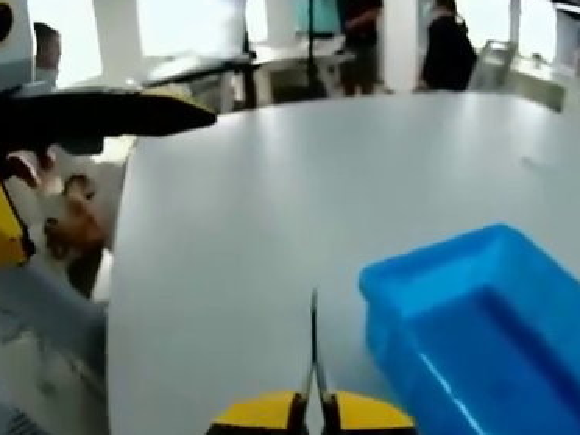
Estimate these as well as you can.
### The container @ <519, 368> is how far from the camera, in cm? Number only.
15.4

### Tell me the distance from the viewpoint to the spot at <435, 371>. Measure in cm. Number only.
12.1

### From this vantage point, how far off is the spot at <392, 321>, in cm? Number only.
15.2

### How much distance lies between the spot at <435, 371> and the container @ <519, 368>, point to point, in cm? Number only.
9.2

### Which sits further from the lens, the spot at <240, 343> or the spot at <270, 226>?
spot at <270, 226>

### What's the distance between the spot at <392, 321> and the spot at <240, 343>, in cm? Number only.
10.1

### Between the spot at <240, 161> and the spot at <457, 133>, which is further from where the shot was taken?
spot at <457, 133>

